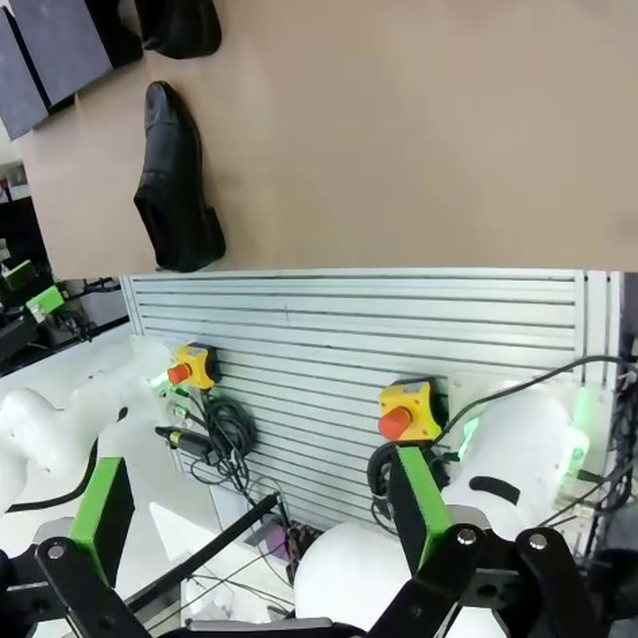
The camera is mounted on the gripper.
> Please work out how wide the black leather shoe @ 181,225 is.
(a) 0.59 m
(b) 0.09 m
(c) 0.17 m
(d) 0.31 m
(b)
